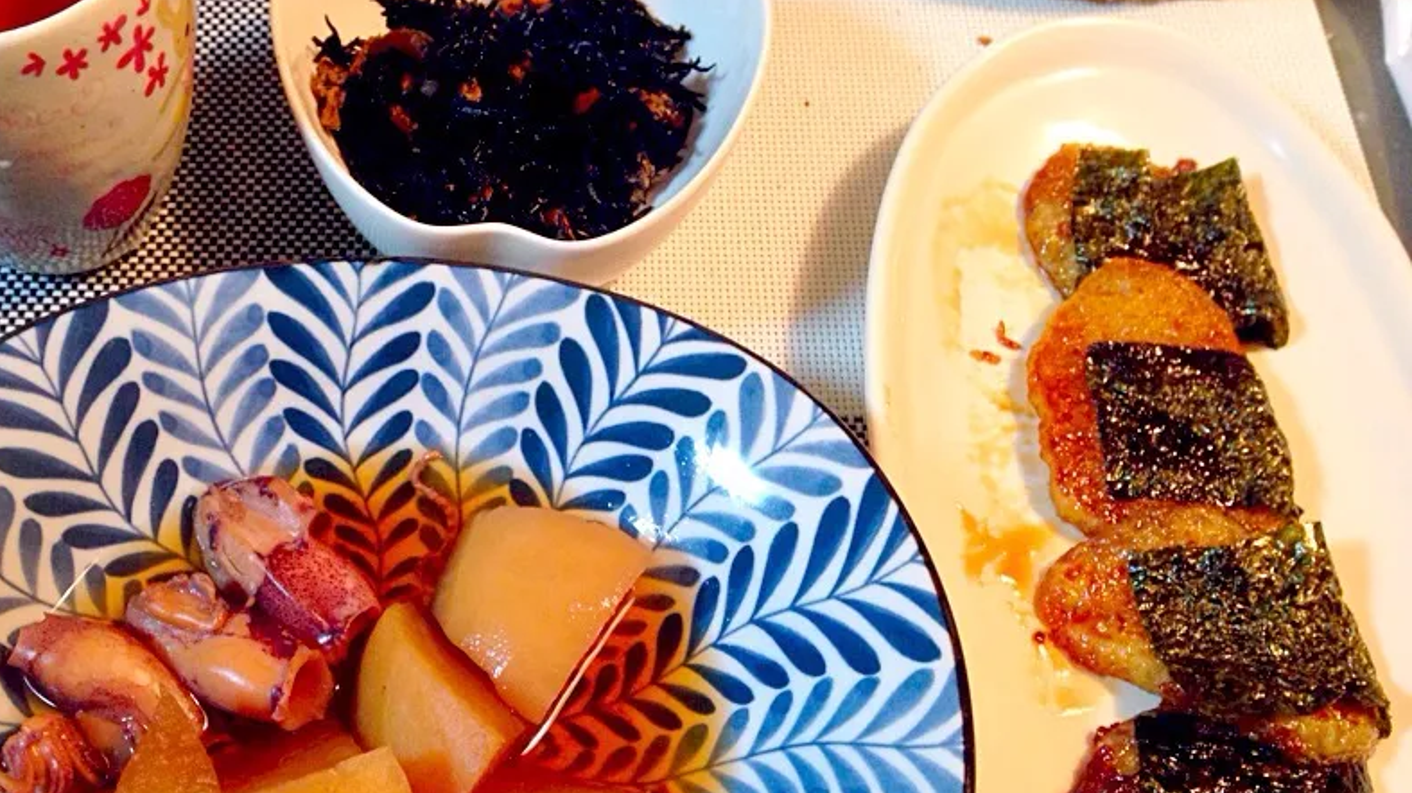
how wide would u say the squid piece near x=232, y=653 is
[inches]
about 0.7 in

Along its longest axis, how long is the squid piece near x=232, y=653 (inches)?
about 1.5 in

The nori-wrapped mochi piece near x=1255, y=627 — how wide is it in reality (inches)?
about 1.6 in

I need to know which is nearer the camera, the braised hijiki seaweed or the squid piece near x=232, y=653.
the squid piece

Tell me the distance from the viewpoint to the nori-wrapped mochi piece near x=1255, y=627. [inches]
about 12.5 in

